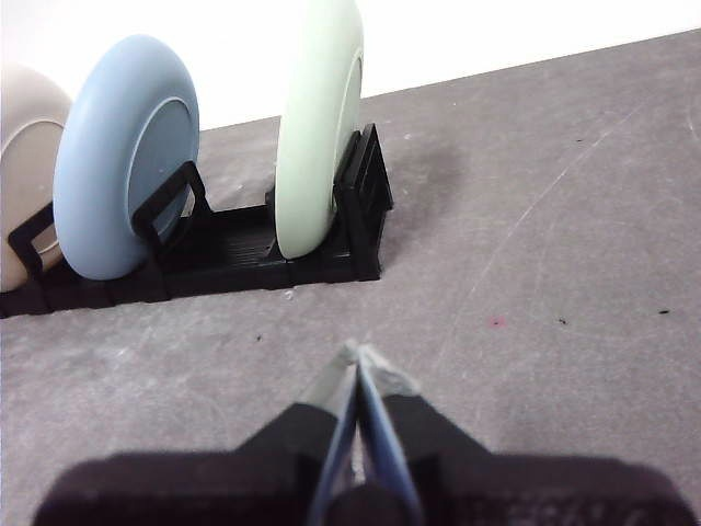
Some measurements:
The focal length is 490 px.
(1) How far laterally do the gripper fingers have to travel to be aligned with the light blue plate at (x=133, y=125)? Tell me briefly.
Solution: Close to 15.3 cm to the left.
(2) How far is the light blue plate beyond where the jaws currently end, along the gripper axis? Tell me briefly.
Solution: About 23.3 cm.
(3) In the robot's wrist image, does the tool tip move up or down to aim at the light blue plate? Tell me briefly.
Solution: Head up to aim at the light blue plate.
